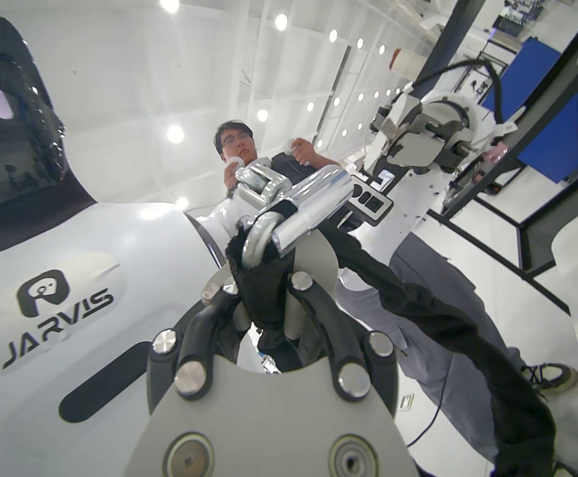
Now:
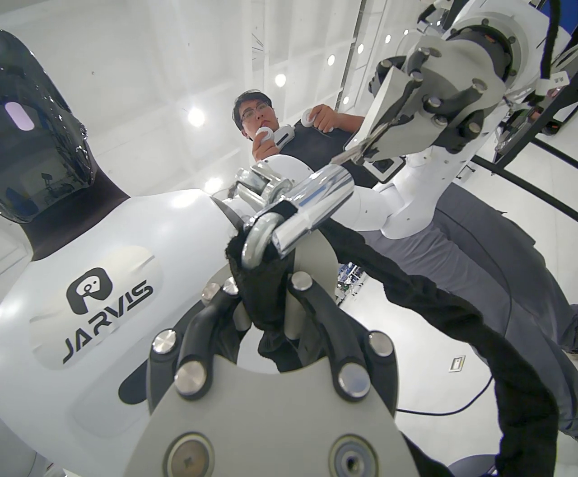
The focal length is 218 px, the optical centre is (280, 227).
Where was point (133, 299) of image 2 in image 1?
[91, 306]
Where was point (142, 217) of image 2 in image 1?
[110, 224]
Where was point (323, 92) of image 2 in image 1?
[300, 133]
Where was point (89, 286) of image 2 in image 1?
[44, 288]
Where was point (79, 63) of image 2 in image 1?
[61, 61]
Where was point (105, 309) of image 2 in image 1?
[58, 314]
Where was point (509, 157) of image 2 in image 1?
[454, 211]
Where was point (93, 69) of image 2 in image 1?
[75, 70]
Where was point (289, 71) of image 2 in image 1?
[271, 109]
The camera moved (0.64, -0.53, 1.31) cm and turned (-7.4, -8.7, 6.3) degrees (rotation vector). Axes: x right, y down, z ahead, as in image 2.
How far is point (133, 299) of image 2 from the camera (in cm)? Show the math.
Same point in image 1: (91, 306)
Lens distortion: too large to triangulate
Depth ≈ 15.8 cm
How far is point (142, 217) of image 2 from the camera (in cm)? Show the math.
Same point in image 1: (110, 224)
Lens distortion: small
With the camera's turn undone = (110, 224) rotated by (7.4, 8.7, -6.3) degrees = (156, 213)
Disparity in x = 156 - 142 = 14 px
Pixels from centre = 156 - 280 = -124 px
Depth = (focal length · move right - pixels from centre · move ahead) / disparity = (218 · 0.64 - (-124) · 1.31) / 14 = (139.52 - (-162.44)) / 14 = 301.96 / 14 = 21.6 cm
